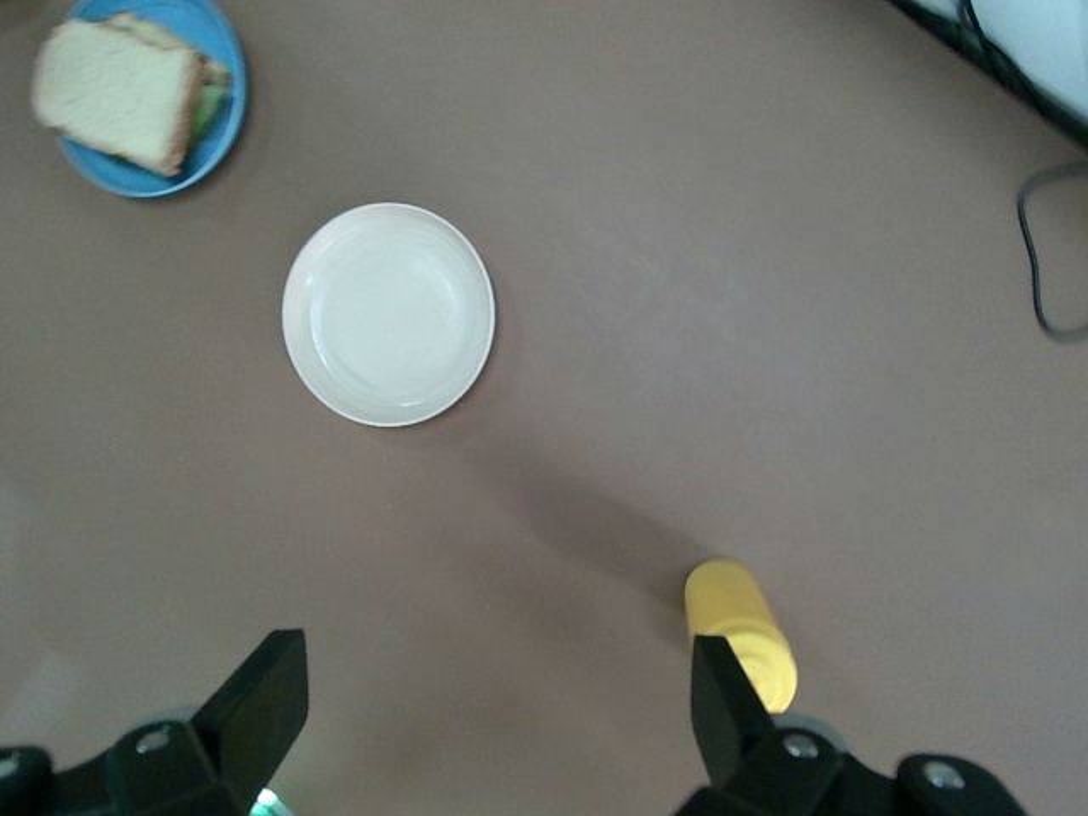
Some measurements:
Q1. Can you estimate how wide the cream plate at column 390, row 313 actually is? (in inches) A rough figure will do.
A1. roughly 8 inches

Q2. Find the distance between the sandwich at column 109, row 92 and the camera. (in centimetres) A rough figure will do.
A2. roughly 59 centimetres

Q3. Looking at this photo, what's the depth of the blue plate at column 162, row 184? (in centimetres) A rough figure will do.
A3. roughly 62 centimetres

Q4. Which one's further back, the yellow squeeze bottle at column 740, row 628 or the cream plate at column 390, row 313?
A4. the cream plate

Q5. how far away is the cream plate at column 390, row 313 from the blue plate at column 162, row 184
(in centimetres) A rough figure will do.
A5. roughly 26 centimetres

